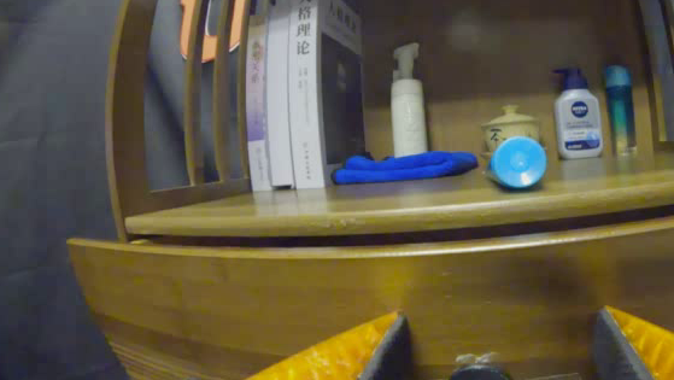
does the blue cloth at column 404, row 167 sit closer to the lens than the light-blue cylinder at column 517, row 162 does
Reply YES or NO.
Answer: NO
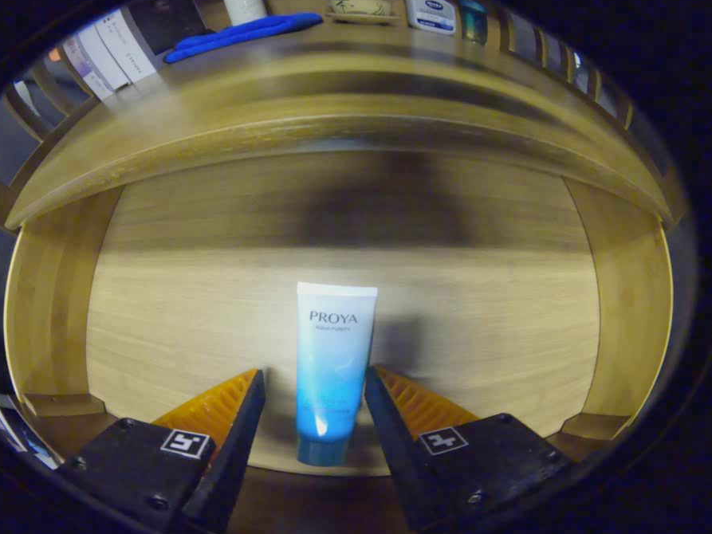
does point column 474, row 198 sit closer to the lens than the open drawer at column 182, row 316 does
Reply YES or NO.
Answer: NO
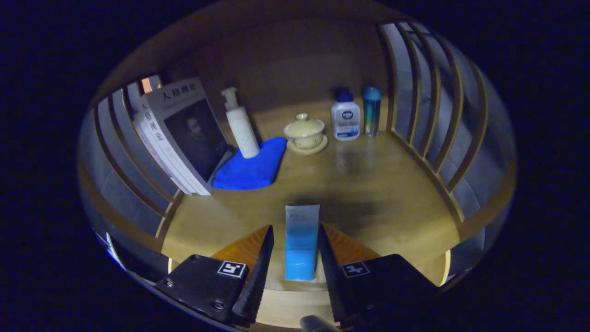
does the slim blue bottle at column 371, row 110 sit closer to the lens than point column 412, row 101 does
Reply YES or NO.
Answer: NO
